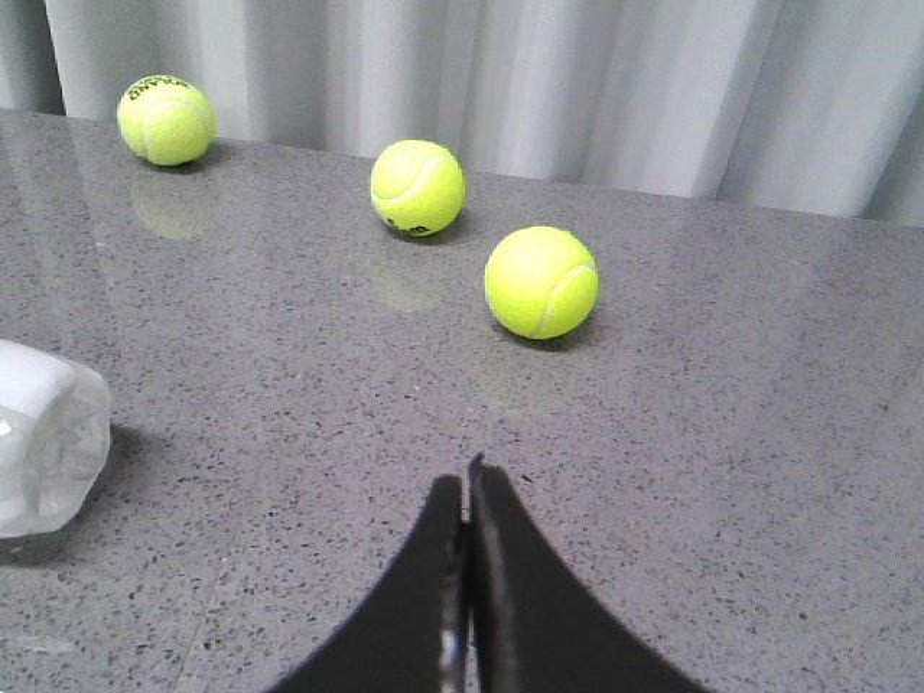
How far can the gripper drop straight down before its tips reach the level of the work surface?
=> 15.2 centimeters.
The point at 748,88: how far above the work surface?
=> 9.2 centimeters.
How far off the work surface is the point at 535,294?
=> 4.0 centimeters.
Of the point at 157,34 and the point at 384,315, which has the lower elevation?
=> The point at 384,315.
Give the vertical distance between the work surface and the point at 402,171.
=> 5.1 centimeters.
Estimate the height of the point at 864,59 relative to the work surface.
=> 12.7 centimeters.
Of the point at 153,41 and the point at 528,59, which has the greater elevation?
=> The point at 528,59.
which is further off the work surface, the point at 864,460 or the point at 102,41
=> The point at 102,41.
